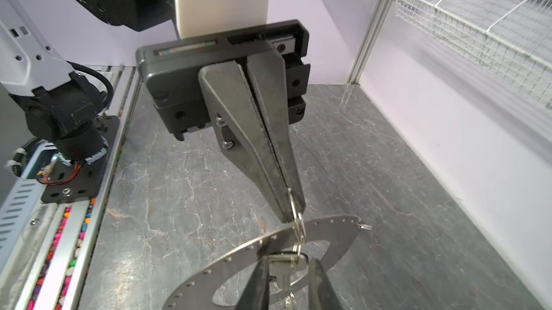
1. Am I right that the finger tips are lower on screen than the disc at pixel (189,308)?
no
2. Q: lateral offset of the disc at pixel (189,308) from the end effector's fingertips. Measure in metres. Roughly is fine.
left 0.05
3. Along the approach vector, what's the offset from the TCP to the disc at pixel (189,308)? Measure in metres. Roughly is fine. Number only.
0.01
